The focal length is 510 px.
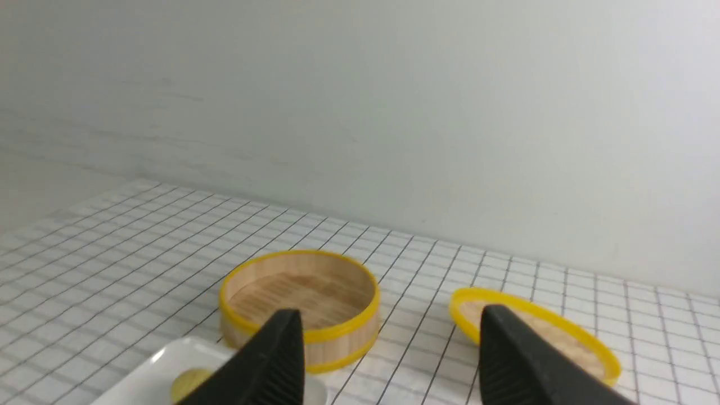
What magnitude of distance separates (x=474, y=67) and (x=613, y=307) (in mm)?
450

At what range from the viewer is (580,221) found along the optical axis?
889mm

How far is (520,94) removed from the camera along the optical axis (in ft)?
2.792

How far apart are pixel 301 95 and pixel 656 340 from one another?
750 millimetres

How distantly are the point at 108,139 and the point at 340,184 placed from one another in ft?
2.185

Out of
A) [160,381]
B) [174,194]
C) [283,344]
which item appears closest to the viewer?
[283,344]

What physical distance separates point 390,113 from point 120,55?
679mm

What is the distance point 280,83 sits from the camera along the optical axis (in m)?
1.039

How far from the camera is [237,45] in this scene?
1047 mm

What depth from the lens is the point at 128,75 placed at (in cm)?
120.0

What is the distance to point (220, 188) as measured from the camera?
122.6cm

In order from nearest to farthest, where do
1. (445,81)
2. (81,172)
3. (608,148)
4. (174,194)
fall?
(608,148), (445,81), (174,194), (81,172)

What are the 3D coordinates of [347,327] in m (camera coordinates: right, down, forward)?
(-0.030, 0.145, 0.641)

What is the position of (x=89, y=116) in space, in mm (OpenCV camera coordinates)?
(-718, -243, 1309)

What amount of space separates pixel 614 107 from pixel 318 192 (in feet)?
1.948

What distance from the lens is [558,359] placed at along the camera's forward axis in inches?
3.53

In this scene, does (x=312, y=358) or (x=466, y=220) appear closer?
(x=312, y=358)

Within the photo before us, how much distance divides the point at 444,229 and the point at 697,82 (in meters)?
0.478

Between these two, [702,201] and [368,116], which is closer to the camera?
[702,201]

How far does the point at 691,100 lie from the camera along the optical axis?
2.470 ft

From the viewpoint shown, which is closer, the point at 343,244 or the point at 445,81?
the point at 445,81

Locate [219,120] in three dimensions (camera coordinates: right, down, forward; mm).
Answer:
(-339, -205, 1146)

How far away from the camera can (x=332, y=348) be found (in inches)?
25.15
